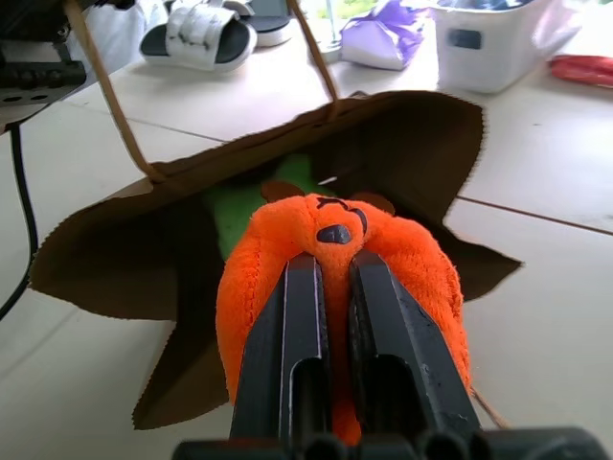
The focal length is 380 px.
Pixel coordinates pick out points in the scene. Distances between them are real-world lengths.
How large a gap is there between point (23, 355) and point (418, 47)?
530mm

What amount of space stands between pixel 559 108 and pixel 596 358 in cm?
24.7

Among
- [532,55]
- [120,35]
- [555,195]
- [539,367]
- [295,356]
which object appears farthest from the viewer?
[120,35]

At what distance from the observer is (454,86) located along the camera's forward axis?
1.329 feet

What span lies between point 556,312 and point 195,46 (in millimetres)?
569

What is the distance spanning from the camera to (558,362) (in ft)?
0.659

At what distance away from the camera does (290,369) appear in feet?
0.198

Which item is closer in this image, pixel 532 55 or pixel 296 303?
pixel 296 303

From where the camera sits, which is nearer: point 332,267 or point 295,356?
point 295,356

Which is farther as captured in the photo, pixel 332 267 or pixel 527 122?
pixel 527 122

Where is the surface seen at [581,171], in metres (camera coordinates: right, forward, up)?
(0.217, 0.290, 0.046)

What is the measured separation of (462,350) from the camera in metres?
0.083

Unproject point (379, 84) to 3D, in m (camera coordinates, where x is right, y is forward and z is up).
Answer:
(0.093, 0.448, 0.172)

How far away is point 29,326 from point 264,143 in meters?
0.263

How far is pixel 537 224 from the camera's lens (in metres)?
0.264

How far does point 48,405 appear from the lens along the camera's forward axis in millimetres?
246

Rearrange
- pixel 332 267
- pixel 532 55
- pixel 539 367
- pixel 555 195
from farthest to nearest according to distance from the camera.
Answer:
pixel 532 55
pixel 555 195
pixel 539 367
pixel 332 267

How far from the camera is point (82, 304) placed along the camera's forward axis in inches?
5.94

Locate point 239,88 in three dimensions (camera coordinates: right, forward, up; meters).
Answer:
(-0.084, 0.518, 0.194)

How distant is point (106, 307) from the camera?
0.534 ft

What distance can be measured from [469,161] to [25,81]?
0.616 ft

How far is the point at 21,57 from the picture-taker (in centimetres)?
13.5

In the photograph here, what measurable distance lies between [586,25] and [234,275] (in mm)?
504
